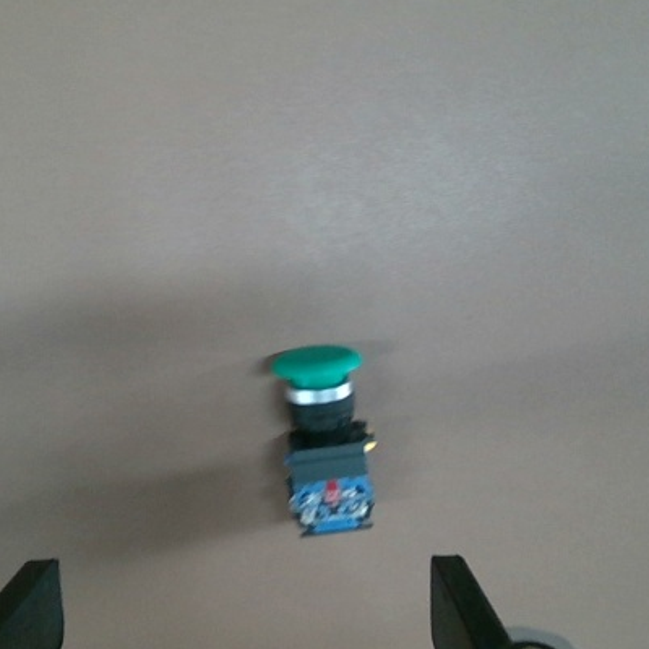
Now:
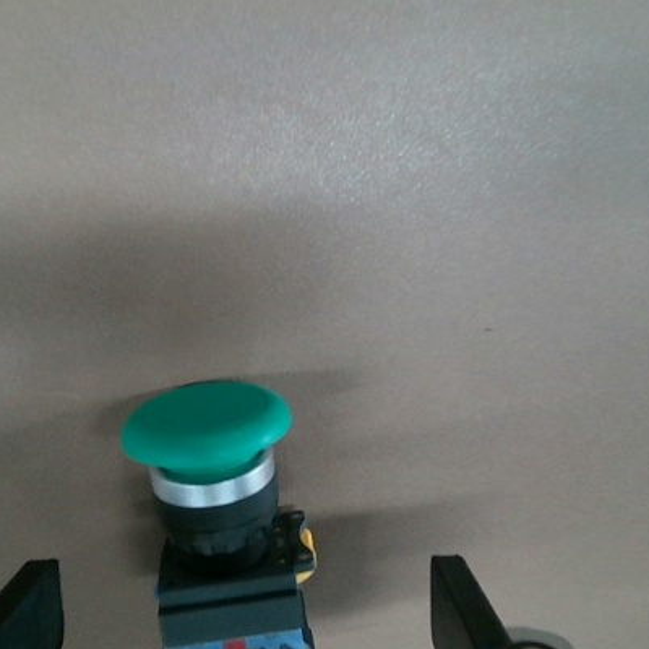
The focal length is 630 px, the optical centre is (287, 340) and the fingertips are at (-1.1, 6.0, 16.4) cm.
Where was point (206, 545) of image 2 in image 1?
[316, 426]
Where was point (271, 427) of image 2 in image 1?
[350, 363]
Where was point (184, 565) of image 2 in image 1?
[305, 437]
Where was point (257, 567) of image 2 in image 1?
[343, 441]
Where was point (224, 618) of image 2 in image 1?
[326, 468]
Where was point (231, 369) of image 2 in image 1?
[324, 340]
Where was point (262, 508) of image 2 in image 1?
[346, 407]
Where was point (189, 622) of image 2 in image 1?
[307, 470]
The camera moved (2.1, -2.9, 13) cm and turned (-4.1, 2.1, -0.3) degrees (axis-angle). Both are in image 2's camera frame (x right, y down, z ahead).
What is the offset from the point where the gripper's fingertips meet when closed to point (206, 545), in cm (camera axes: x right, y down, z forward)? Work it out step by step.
Match in image 1: (316, 426)
Lens distortion: small
Corrected for the turn = (316, 426) rotated by (4.1, -2.1, 0.3) degrees = (292, 380)
Disparity in y = 380 - 545 = -165 px
Pixels from centre = 380 - 340 = 40 px
Depth = (focal length × move down - pixels from centre × move ahead) / disparity = (630 × (-2.9) - 40 × 13) / (-165) = (-1827 - 520) / (-165) = -2347 / (-165) = 14.2 cm
Right of the camera = (x - centre x) × depth / focal length = (206 - 287) × 14.2 / 630 = -1.8 cm
Down from the camera = (y - centre y) × depth / focal length = (545 - 340) × 14.2 / 630 = 4.6 cm
From the fingertips = (right, down, depth) - fingertips = (-1.8, 4.6, 14.2) - (-1.1, 6.0, 16.4) = (-0.7, -1.4, -2.2) cm
Is that point where the fingertips would close? maybe
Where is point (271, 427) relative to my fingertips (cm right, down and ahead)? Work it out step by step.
Match in image 1: (350, 363)
Lens distortion: small
Corrected for the turn = (350, 363) rotated by (4.1, -2.1, 0.3) degrees = (327, 318)
Disparity in y = 318 - 427 = -109 px
Pixels from centre = 318 - 340 = -22 px
Depth = (focal length × move down - pixels from centre × move ahead) / disparity = (630 × (-2.9) - (-22) × 13) / (-109) = (-1827 - (-286)) / (-109) = -1541 / (-109) = 14.1 cm
Right of the camera = (x - centre x) × depth / focal length = (271 - 287) × 14.1 / 630 = -0.4 cm
Down from the camera = (y - centre y) × depth / focal length = (427 - 340) × 14.1 / 630 = 1.9 cm
From the fingertips = (right, down, depth) - fingertips = (-0.4, 1.9, 14.1) - (-1.1, 6.0, 16.4) = (0.7, -4.1, -2.3) cm
Is that point where the fingertips would close? no
